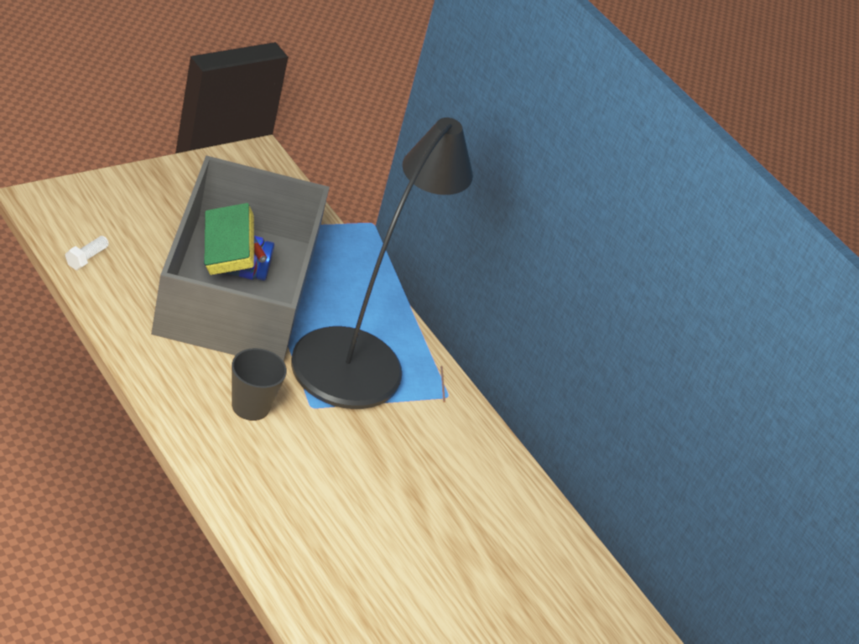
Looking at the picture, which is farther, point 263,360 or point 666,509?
point 666,509

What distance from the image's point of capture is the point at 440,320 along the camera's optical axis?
320.5 centimetres

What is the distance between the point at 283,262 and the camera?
8.934 ft

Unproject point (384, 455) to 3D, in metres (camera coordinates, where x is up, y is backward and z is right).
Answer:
(-0.193, -2.469, -0.065)

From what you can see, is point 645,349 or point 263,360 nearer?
point 263,360

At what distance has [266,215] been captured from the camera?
108.00 inches

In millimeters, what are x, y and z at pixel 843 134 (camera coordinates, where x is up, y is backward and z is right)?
(544, -4969, 1201)

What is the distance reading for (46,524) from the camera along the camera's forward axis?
10.798 ft

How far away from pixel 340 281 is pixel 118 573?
2.865 feet

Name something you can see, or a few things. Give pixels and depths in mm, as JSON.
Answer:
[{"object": "bolt", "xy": [85, 252], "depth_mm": 2608}, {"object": "battery", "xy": [259, 251], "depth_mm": 2604}]

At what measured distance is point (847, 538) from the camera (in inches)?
96.21

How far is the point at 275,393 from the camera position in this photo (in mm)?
2432

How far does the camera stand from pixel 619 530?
113.85 inches

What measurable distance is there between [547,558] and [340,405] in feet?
1.244

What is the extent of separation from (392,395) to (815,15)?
3359 mm

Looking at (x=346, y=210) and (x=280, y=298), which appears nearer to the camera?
(x=280, y=298)

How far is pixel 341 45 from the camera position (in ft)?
15.504

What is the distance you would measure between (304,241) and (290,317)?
0.309 metres
